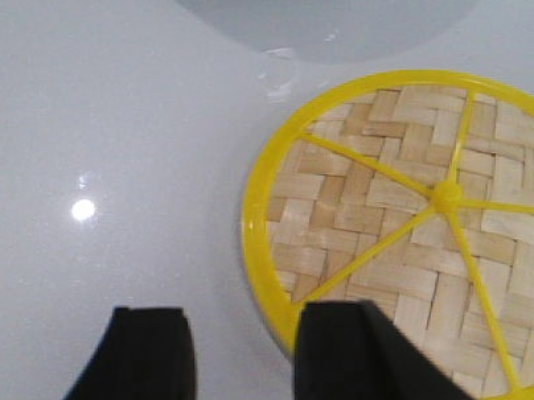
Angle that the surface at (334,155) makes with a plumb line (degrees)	73
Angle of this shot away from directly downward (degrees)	29
